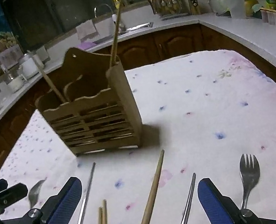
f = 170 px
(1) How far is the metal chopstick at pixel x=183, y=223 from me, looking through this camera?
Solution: 15.1cm
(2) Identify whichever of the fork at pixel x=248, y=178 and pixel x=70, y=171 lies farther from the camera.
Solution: pixel x=70, y=171
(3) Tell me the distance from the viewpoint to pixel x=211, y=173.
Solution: 19.0cm
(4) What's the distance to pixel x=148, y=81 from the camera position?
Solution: 46.0cm
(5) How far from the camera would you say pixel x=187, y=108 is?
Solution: 31.2cm
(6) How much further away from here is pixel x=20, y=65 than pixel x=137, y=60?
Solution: 19.7cm
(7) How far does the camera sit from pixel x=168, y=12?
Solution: 130.5cm
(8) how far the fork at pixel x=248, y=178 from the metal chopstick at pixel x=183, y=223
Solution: 9.9cm
